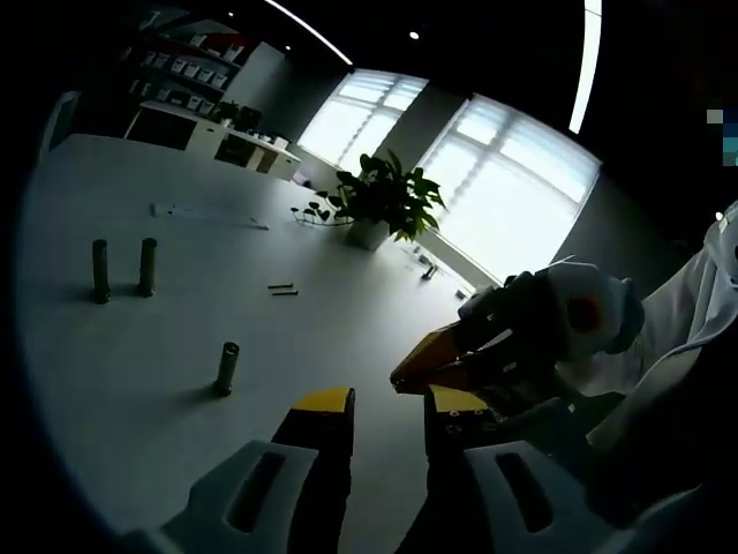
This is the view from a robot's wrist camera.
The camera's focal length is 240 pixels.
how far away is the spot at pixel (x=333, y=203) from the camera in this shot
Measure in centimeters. Around 77.1 cm.
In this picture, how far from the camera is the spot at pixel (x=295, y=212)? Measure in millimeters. Depth: 774 mm.
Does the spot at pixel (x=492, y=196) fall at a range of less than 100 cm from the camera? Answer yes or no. No.
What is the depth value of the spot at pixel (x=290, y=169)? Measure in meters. Close to 2.975 m.
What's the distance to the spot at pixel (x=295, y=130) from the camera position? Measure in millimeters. It's about 3805 mm away.
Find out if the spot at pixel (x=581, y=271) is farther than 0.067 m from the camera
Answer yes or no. Yes.
